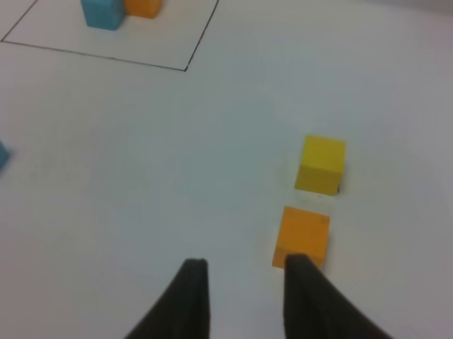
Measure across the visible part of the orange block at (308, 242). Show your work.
True size ≈ 4.1 cm
Edges: (278, 235), (327, 247)
Size in the image = √((327 - 278)² + (247 - 235)²) = 50 px
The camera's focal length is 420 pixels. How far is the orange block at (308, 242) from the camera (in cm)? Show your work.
Depth = focal length · true size / size in the image = 420 · 4.1 / 50 = 34.4 cm
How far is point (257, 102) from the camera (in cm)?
51.9
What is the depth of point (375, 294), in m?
0.364
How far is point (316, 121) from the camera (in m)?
0.498
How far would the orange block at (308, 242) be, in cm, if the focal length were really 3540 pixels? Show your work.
Depth = focal length · true size / size in the image = 3540 · 4.1 / 50 = 290.3 cm
